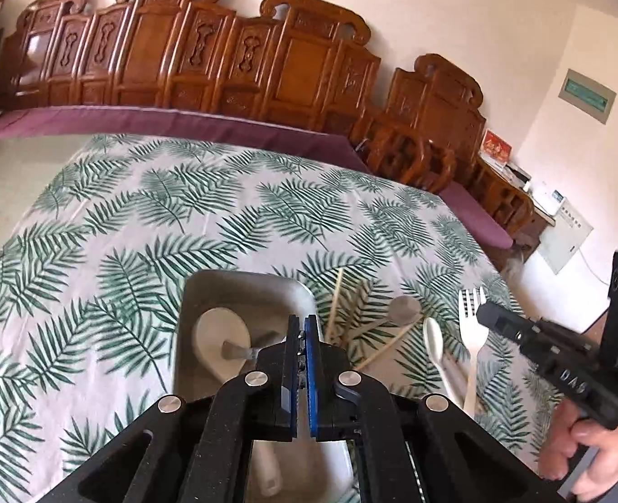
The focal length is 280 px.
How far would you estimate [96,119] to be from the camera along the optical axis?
0.734m

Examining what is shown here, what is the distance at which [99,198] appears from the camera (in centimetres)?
32.8

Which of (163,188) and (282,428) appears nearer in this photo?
(282,428)

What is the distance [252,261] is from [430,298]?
0.918ft

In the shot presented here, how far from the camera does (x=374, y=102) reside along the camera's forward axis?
125.2 centimetres

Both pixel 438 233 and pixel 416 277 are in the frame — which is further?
pixel 438 233

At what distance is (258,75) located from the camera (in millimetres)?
1012

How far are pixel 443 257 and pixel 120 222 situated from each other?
0.571 m

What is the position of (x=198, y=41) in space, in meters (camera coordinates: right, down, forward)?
(-0.462, -0.893, 0.864)

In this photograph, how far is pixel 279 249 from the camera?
38.1 centimetres

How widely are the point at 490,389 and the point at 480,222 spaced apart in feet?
3.236

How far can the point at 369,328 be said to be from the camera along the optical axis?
1.058 ft

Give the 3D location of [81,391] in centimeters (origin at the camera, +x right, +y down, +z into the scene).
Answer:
(-19.7, 12.1, 15.8)

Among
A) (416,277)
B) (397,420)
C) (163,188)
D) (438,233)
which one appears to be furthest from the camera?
(438,233)

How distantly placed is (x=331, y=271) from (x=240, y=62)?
3.494 feet

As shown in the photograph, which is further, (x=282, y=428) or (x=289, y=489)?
(x=289, y=489)

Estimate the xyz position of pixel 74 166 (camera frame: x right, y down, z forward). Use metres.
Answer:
(-0.429, -0.158, 0.358)

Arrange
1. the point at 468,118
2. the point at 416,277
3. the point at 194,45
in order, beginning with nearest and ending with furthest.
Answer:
1. the point at 416,277
2. the point at 194,45
3. the point at 468,118

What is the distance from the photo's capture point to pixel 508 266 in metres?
1.489

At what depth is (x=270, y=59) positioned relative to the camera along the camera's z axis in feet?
3.235

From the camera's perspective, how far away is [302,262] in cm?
37.5

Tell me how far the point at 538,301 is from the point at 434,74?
1.553 metres

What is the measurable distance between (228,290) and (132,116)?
989mm
